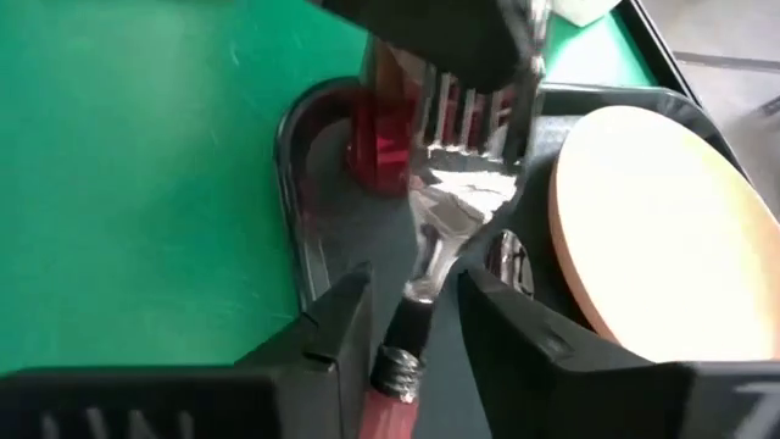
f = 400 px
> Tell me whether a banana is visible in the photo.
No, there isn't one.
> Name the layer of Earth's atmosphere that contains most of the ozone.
The stratosphere
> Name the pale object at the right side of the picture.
It is a round, cream-colored object that looks like a plate or shallow dish.
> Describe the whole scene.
A fork with a red and black handle is held up close to the camera, with black gripper fingers at the bottom of the view. Behind it is a dark tray holding a pale round dish, a shiny metal object and something red. The tray is next to a bright green surface.
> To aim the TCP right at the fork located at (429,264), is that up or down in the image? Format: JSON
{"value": "up"}
